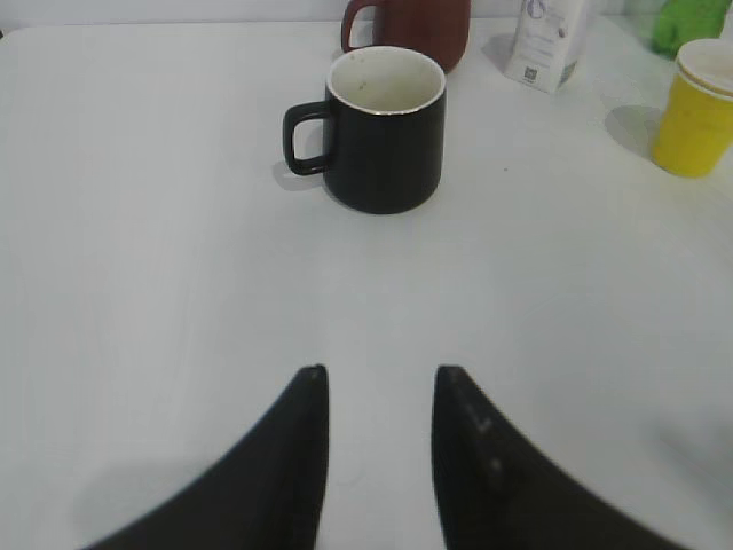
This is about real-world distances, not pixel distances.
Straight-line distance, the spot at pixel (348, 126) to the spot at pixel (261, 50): 9.8 in.
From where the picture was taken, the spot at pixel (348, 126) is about 14.4 in away.
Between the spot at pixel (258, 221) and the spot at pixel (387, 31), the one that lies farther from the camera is the spot at pixel (387, 31).
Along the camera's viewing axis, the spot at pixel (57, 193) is 16.5 in out.
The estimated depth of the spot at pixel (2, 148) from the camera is 17.8 in.
